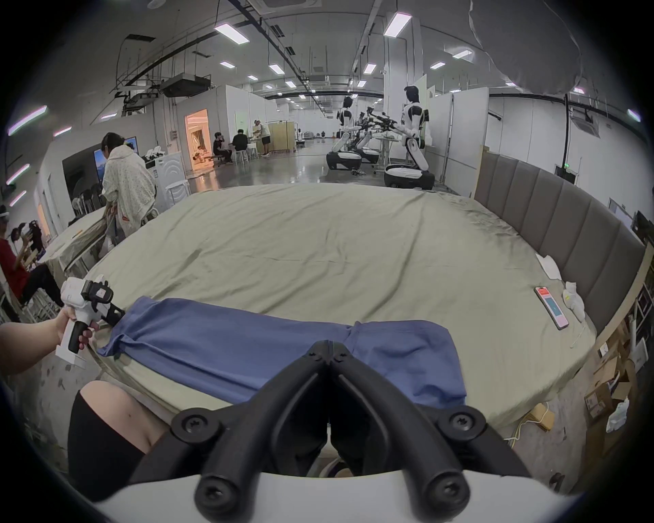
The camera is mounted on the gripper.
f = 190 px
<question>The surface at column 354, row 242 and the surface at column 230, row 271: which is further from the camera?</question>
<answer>The surface at column 354, row 242</answer>
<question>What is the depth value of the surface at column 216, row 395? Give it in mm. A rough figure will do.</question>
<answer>203 mm</answer>
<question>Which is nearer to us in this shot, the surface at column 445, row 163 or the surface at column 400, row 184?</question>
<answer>The surface at column 400, row 184</answer>
